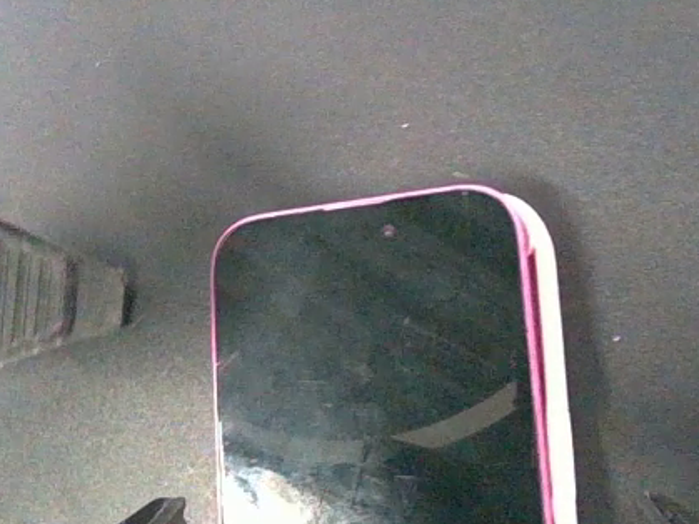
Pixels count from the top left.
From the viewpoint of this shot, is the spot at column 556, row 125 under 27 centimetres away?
yep
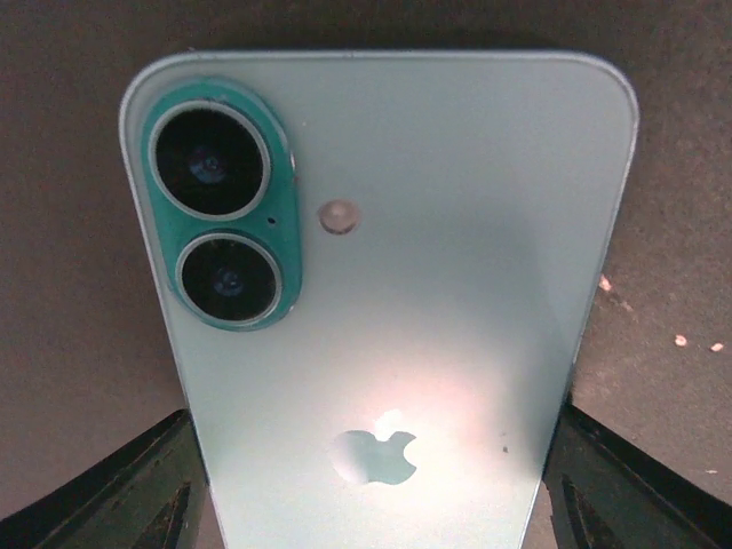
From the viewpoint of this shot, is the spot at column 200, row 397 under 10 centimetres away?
yep
